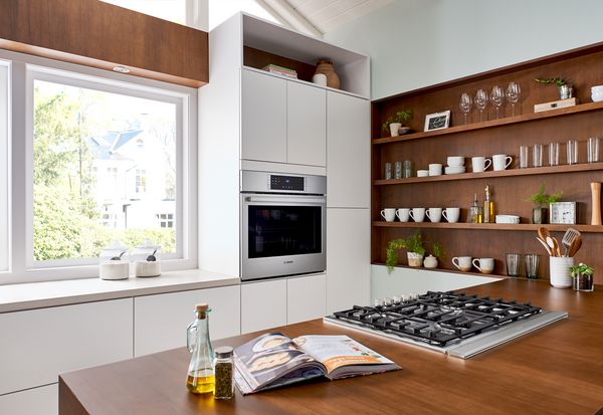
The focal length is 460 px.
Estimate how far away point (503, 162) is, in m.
2.852
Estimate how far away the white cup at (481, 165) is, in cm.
294.5
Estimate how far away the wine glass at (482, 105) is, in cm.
292.6
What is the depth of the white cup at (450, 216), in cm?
309.2
